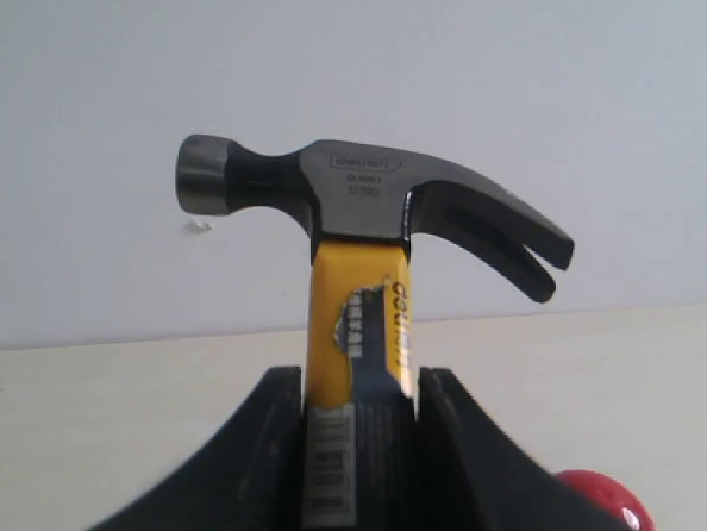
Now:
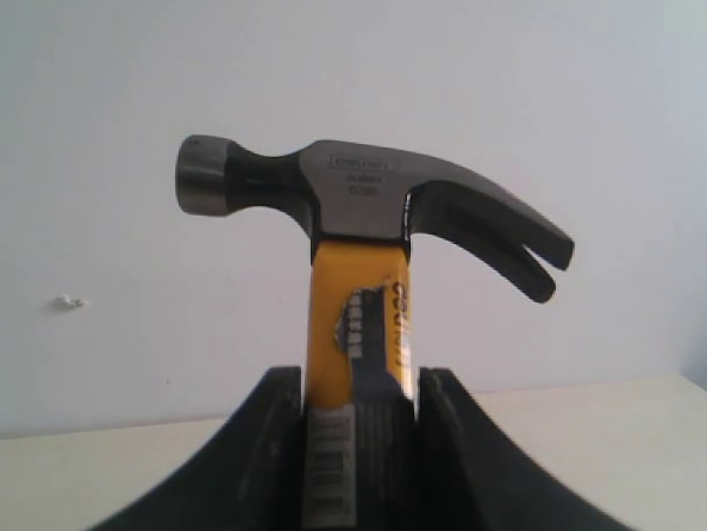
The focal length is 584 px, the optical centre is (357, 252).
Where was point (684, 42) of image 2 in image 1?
out of view
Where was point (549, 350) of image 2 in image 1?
[646, 279]
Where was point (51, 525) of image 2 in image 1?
[197, 419]
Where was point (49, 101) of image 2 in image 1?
[175, 58]
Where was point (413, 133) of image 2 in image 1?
[507, 66]
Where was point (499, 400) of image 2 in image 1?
[591, 327]
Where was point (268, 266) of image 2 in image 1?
hidden
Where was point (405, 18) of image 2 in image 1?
out of view
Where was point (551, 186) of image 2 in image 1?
[653, 111]
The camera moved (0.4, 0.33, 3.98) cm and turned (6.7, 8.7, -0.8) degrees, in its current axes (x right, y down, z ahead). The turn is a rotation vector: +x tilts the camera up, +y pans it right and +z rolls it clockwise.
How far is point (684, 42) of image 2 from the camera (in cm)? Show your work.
Same point in image 1: out of view, so can't triangulate
Estimated depth ≈ 65.1 cm
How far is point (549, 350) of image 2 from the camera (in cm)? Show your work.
Same point in image 1: (646, 279)
Lens distortion: small
With the camera's turn undone = (646, 279) rotated by (-6.7, -8.7, 0.8) degrees = (544, 348)
Disparity in x = 544 - 549 = -5 px, too small to triangulate
Estimated depth ≈ 79.0 cm
